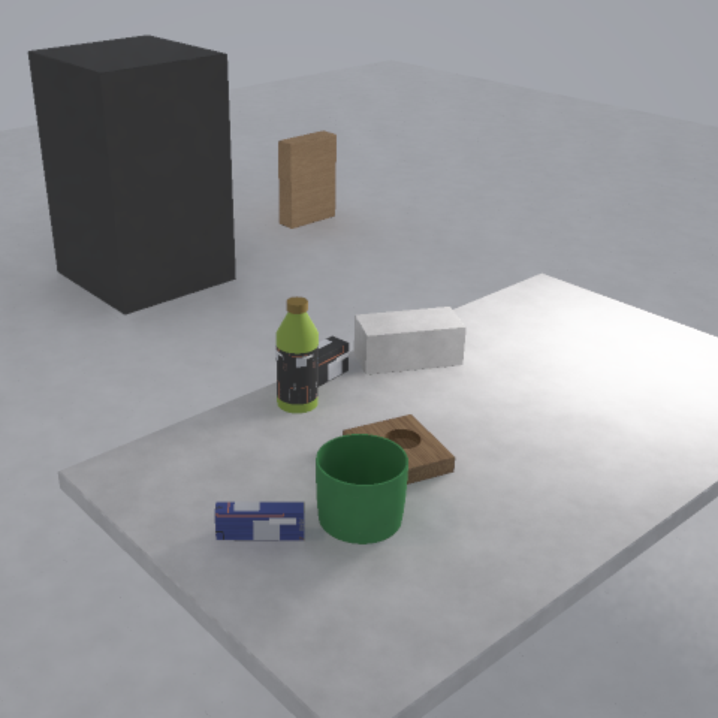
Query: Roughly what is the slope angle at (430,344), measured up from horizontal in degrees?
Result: 90
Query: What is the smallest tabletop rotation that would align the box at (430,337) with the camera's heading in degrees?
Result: 75
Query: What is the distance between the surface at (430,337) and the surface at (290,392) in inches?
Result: 9.9
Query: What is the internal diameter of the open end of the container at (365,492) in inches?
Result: 4.1
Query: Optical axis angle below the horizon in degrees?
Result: 28
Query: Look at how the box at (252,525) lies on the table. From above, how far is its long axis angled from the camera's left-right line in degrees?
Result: 3
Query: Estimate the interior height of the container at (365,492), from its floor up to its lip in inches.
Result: 3.2
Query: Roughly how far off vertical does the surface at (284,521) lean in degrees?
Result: 1
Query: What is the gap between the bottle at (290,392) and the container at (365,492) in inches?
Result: 7.8
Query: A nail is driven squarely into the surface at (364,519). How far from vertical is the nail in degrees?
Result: 88
